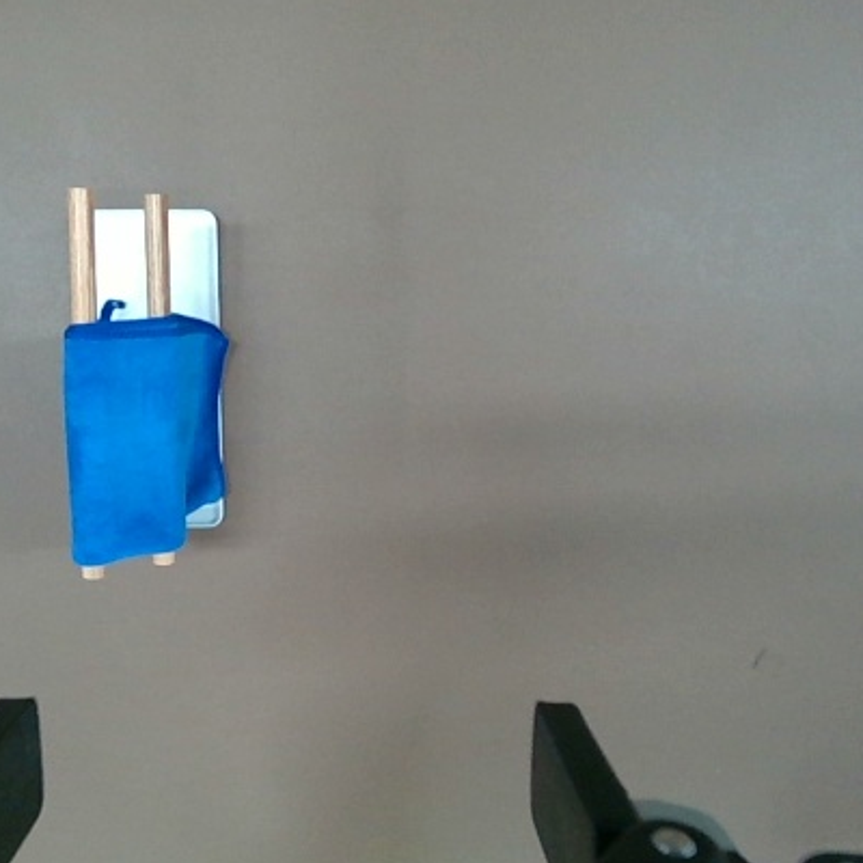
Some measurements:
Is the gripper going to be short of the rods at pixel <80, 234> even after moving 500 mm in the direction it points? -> no
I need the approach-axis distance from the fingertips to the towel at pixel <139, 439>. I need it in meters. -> approximately 0.367 m
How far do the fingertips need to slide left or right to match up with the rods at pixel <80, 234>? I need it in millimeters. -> left: 144 mm
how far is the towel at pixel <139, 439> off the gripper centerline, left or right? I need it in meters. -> left: 0.116 m
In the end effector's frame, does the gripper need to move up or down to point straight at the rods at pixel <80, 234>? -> up
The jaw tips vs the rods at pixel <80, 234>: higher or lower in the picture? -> lower
